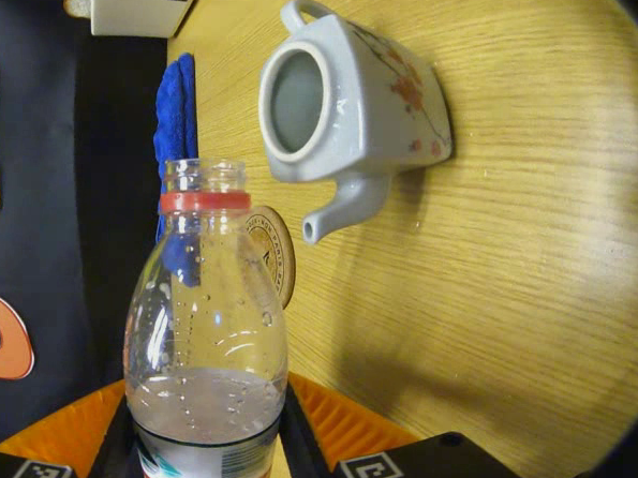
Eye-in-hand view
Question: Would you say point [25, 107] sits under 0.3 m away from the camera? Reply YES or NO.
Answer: NO.

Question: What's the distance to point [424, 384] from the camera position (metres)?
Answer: About 0.14 m.

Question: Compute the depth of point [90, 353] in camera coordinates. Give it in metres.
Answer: About 0.55 m.

